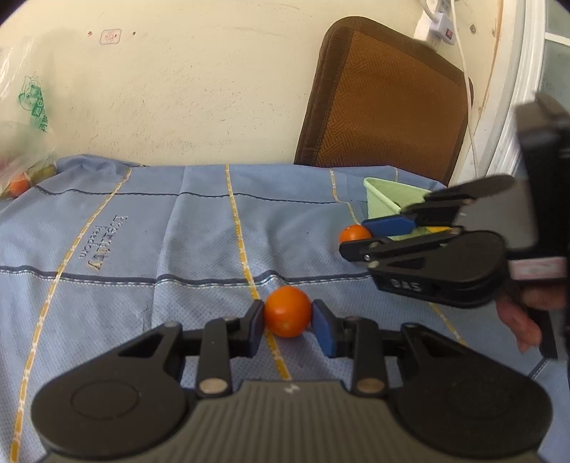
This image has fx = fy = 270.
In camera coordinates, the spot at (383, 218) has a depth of 0.223 m.
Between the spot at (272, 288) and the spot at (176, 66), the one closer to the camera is the spot at (272, 288).
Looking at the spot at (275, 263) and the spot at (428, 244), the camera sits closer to the spot at (428, 244).
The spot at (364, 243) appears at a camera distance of 0.202 m.
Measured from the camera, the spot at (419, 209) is 0.196 m away.
